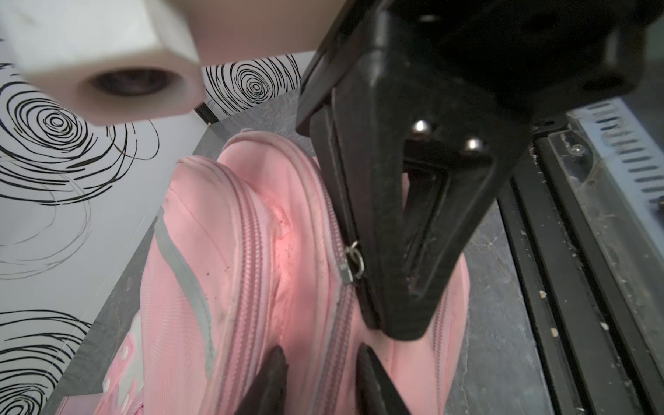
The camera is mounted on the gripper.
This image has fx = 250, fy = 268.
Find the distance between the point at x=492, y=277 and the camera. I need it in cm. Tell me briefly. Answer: 23.9 cm.
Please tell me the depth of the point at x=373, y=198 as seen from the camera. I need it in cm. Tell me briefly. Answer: Its depth is about 7.1 cm.
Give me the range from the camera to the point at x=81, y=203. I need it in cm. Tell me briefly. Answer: 51.8 cm, roughly.
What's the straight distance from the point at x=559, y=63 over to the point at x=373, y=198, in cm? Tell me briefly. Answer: Around 5.8 cm.
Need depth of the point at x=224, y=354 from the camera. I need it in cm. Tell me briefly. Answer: The depth is 7.7 cm.
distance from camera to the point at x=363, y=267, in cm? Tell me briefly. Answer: Maybe 8.4 cm.
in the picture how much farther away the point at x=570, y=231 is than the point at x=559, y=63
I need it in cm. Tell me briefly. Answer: 17.1 cm, approximately.
